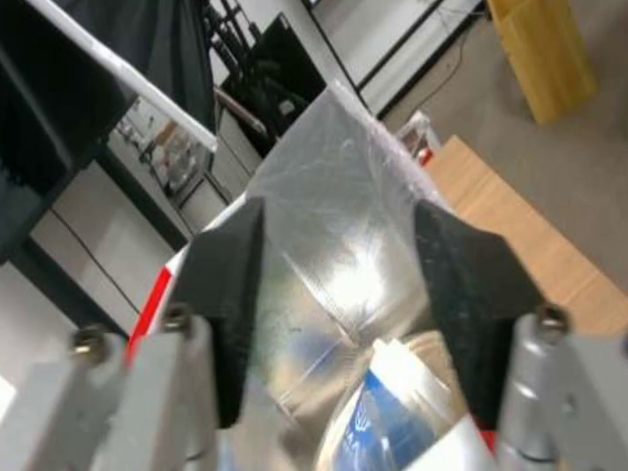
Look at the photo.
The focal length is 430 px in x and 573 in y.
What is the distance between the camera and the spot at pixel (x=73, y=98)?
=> 42.7in
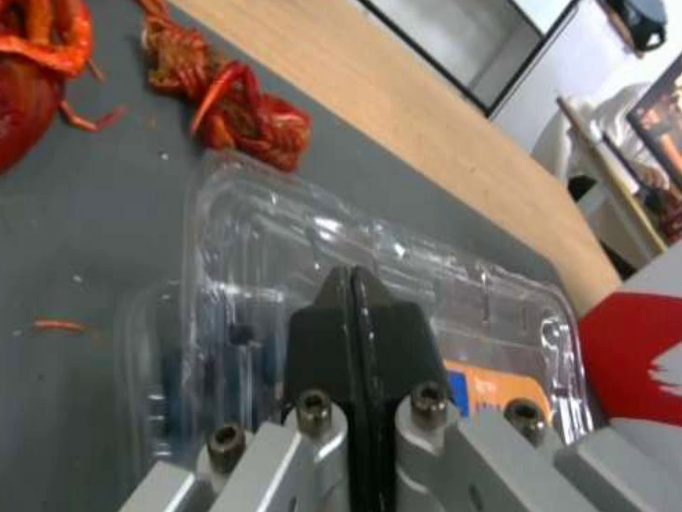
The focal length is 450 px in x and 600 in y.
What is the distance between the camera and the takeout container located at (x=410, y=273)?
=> 9.0in
